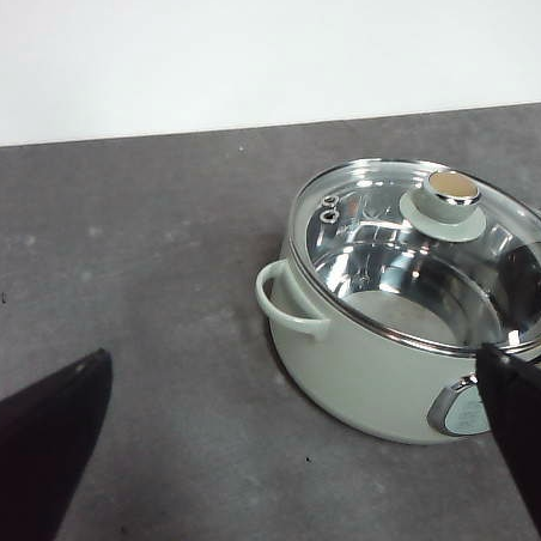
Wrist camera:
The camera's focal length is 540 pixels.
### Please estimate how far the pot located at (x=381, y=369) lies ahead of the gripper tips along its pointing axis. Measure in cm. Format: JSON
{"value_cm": 22.3}

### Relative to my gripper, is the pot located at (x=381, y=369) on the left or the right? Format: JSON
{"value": "right"}

